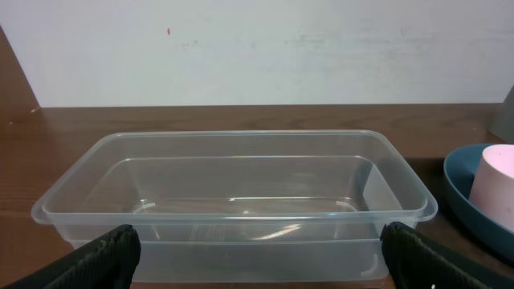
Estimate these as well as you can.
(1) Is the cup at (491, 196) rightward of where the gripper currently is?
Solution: Yes.
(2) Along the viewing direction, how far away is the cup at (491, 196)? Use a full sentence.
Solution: The photo places the cup at (491, 196) at a depth of 25.7 cm.
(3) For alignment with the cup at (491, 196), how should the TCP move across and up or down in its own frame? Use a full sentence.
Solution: To center the cup at (491, 196) on the tool axis, the gripper moves 23.2 cm to the right and 8.7 cm down.
